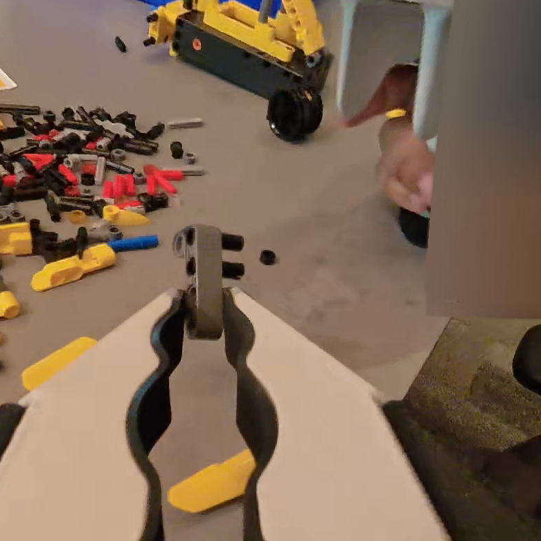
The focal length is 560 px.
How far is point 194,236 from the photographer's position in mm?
146

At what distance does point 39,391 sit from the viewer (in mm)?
91

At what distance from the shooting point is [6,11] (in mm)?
454

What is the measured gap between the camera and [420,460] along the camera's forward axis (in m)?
0.084
